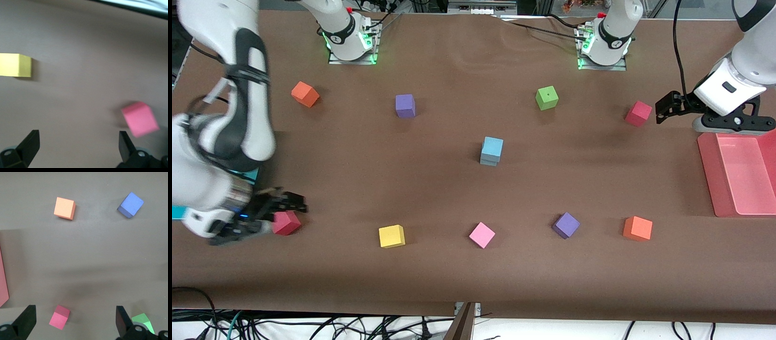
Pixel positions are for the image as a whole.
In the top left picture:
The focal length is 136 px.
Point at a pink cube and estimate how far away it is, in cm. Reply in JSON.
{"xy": [140, 119], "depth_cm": 32.2}
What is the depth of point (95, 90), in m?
0.390
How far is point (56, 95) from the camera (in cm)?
40.3
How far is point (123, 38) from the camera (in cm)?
37.5
